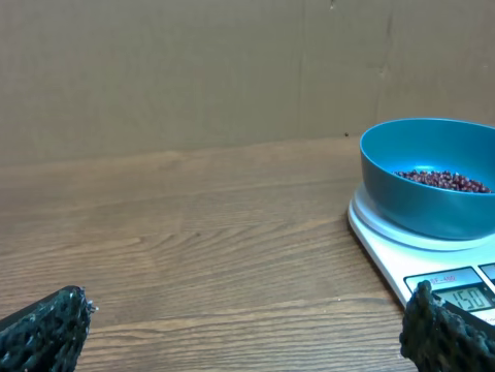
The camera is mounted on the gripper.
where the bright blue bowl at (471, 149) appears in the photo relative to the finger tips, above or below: above
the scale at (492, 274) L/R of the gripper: right
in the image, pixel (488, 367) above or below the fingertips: below
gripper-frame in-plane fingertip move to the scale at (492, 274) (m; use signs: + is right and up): 0.213, -0.127
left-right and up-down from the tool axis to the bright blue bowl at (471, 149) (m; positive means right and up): 0.250, -0.056
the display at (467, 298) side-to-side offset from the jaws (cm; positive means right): 18.1
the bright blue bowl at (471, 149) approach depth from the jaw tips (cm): 28.9
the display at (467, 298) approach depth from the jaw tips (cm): 13.9
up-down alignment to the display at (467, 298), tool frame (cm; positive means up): -13.4
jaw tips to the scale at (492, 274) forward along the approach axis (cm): 16.0
